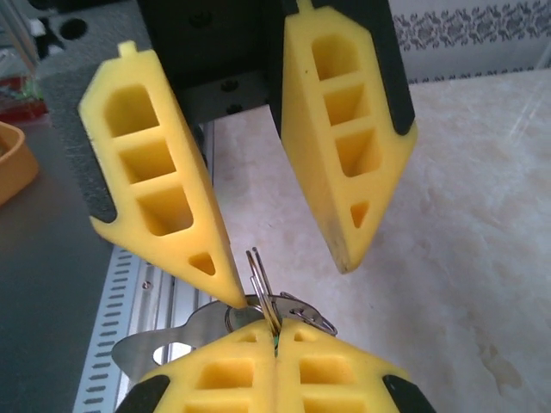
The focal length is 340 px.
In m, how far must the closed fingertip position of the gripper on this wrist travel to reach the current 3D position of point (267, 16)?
0.09

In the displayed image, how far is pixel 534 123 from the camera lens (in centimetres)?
55.7

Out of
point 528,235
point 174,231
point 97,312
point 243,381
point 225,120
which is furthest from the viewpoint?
point 225,120

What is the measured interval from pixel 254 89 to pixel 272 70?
19 millimetres

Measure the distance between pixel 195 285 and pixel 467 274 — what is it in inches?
15.42

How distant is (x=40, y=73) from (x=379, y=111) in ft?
0.25

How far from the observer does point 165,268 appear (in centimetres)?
7.8

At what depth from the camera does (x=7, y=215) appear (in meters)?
0.48

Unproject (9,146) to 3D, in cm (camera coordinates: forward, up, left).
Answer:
(53.8, 10.2, 42.8)

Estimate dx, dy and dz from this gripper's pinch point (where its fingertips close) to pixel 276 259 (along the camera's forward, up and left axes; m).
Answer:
(0.320, -0.025, -0.001)

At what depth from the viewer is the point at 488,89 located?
2.076 feet

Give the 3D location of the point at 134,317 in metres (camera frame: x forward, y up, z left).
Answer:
(0.375, -0.119, 0.157)

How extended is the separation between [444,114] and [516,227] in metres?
0.25

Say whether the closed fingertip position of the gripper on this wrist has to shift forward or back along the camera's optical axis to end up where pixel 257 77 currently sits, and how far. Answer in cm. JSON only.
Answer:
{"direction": "forward", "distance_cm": 3.1}

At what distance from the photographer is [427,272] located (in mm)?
390

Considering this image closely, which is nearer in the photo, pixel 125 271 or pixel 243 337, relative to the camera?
pixel 243 337

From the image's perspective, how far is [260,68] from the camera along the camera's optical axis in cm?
12.1

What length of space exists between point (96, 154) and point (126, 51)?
0.94 inches

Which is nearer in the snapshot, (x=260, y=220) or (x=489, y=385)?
(x=489, y=385)

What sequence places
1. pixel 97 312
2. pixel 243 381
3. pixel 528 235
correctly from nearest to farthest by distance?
pixel 243 381, pixel 97 312, pixel 528 235

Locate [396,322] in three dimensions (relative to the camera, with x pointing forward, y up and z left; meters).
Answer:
(0.354, -0.118, -0.127)

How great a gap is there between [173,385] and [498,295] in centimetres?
40.7

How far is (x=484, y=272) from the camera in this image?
38.5 cm

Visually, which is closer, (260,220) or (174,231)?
(174,231)

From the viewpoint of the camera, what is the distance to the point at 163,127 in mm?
75

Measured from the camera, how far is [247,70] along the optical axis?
0.12m

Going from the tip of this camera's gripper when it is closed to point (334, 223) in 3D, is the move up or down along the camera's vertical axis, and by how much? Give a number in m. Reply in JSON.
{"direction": "up", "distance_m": 0.032}
